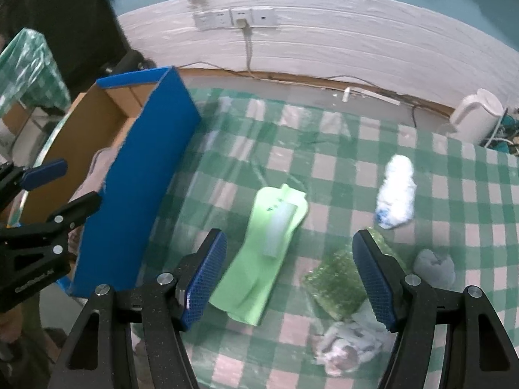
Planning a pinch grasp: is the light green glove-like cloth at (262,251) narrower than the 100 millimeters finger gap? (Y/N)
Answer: Y.
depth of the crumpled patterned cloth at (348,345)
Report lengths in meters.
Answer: 0.166 meters.
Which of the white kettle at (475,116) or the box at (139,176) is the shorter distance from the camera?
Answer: The box.
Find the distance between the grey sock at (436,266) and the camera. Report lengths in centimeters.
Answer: 20.8 centimeters.
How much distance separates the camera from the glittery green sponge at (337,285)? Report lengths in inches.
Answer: 9.1 inches.
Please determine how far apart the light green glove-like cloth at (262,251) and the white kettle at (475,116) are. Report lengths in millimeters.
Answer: 762 millimeters.
